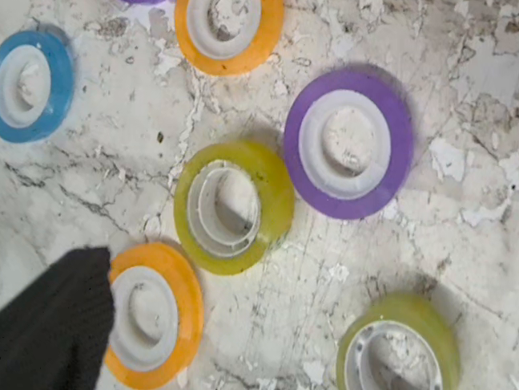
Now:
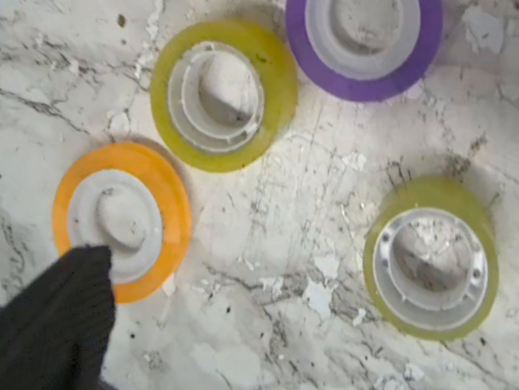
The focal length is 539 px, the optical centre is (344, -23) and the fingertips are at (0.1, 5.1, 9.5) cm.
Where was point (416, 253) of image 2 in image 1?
[391, 366]
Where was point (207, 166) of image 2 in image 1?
[214, 269]
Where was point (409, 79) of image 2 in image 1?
[383, 200]
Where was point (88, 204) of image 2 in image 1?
[123, 296]
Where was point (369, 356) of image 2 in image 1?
out of view
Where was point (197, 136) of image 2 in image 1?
[208, 241]
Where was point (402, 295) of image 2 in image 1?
out of view
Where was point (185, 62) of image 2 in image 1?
[202, 177]
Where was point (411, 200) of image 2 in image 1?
[379, 312]
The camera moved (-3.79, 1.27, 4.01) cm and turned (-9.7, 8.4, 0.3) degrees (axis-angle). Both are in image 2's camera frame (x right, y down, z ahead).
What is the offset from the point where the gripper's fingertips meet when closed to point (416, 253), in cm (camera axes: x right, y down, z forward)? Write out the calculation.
Same point in image 1: (391, 366)
Lens distortion: small
With the camera's turn undone = (391, 366) rotated by (9.7, -8.4, -0.3) degrees = (313, 241)
Parallax in x = 313 - 416 = -103 px
Pixels from centre = 313 - 344 = -31 px
Depth = (focal length * move right - pixels from centre * move ahead) / parallax = (539 * (-3.79) - (-31) * 4.01) / (-103) = (-2042.81 - (-124.31)) / (-103) = -1918.5 / (-103) = 18.6 cm
Right of the camera ~ 2.5 cm
Down from the camera ~ 8.9 cm
Offset = (right, down, depth) - fingertips = (2.5, 8.9, 18.6) - (0.1, 5.1, 9.5) = (2.4, 3.8, 9.1) cm
Would the fingertips close on that exact spot? no
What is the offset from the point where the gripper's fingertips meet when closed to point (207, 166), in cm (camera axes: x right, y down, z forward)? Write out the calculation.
Same point in image 1: (214, 269)
Lens distortion: small
With the camera's turn undone = (214, 269) rotated by (9.7, -8.4, -0.3) degrees = (141, 171)
Parallax in x = 141 - 207 = -66 px
Pixels from centre = 141 - 344 = -203 px
Depth = (focal length * move right - pixels from centre * move ahead) / parallax = (539 * (-3.79) - (-203) * 4.01) / (-66) = (-2042.81 - (-814.03)) / (-66) = -1228.78 / (-66) = 18.6 cm
Right of the camera ~ -4.7 cm
Down from the camera ~ 6.1 cm
Offset = (right, down, depth) - fingertips = (-4.7, 6.1, 18.6) - (0.1, 5.1, 9.5) = (-4.8, 1.0, 9.1) cm
Would the fingertips close on that exact spot? no
